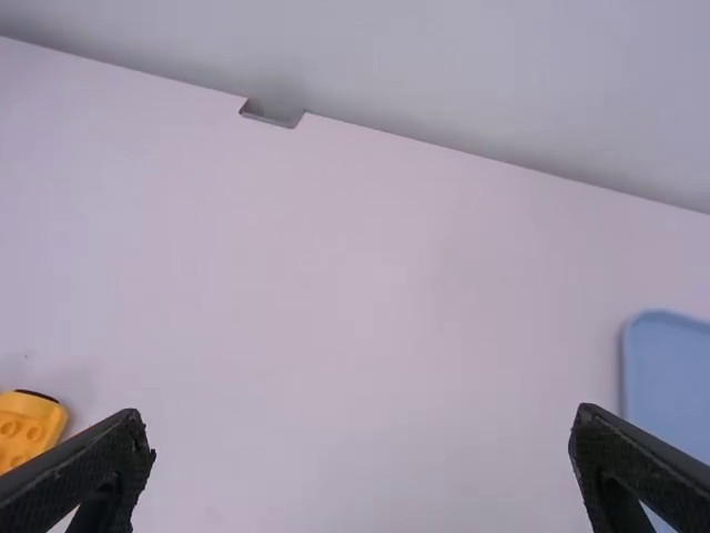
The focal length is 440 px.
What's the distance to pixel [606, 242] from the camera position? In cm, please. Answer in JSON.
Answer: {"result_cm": 39.0}
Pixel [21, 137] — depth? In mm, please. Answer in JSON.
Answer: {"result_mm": 417}
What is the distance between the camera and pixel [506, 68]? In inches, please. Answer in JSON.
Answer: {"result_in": 15.4}
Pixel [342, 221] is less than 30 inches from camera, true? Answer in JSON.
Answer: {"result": true}
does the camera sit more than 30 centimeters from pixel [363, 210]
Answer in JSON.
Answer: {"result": true}
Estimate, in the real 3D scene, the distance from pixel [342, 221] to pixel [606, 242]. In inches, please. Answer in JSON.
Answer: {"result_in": 9.4}
